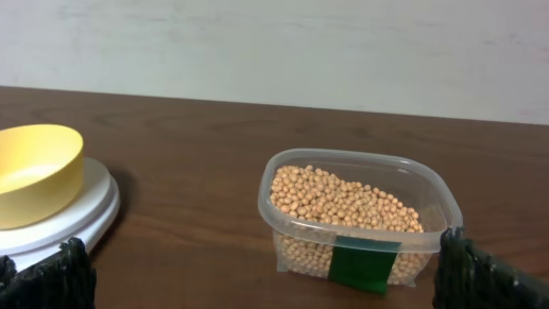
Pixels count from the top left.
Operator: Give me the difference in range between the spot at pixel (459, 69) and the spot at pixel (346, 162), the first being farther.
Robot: 22.5 cm, approximately.
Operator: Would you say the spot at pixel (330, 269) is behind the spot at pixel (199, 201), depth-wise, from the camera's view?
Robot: Nope
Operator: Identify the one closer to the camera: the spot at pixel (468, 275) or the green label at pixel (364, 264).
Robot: It's the spot at pixel (468, 275).
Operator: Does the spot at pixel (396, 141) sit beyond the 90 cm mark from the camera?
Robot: Nope
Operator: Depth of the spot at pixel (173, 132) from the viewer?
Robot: Around 51.4 cm.
